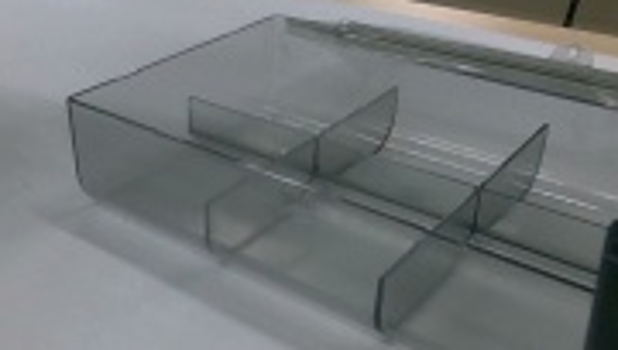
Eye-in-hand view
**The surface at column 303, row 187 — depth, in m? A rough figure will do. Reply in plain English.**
Judging by eye, the surface at column 303, row 187 is 0.20 metres from the camera.

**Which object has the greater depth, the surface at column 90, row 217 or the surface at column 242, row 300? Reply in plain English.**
Looking at the surface at column 90, row 217 and the surface at column 242, row 300, the one further back is the surface at column 90, row 217.

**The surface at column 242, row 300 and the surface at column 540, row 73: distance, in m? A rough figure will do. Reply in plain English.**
The vector from the surface at column 242, row 300 to the surface at column 540, row 73 has a length of 0.14 metres.

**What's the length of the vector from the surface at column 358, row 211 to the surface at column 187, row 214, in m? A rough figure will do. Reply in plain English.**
Measured in 3D, the distance from the surface at column 358, row 211 to the surface at column 187, row 214 is 0.06 metres.

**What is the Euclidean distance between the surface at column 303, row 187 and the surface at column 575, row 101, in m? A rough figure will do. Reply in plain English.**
The surface at column 303, row 187 and the surface at column 575, row 101 are 0.12 metres apart.

